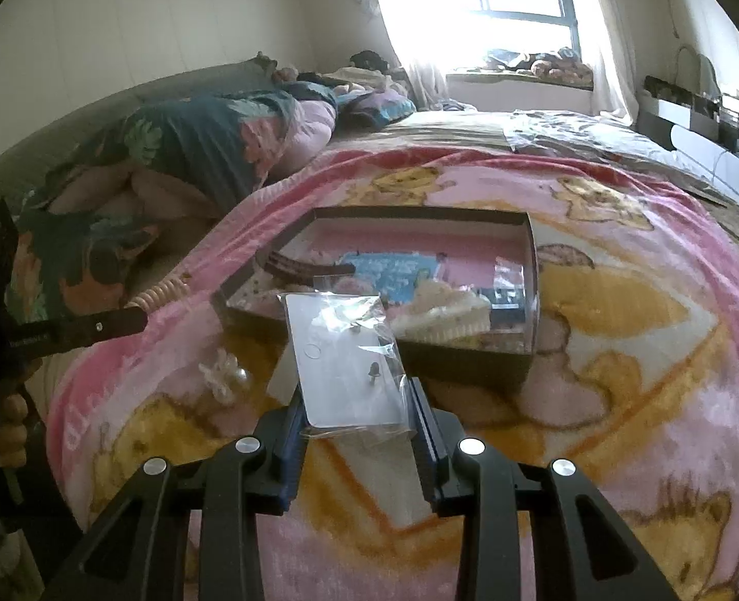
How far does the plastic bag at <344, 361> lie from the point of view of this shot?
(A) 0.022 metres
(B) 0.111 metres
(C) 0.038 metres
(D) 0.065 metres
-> B
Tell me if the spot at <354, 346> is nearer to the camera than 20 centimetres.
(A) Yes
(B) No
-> A
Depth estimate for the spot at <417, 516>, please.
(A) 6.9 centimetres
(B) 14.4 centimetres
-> B
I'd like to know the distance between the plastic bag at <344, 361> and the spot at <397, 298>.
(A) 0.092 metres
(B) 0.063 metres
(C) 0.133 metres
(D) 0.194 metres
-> D
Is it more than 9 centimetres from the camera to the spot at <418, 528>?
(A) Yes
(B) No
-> A
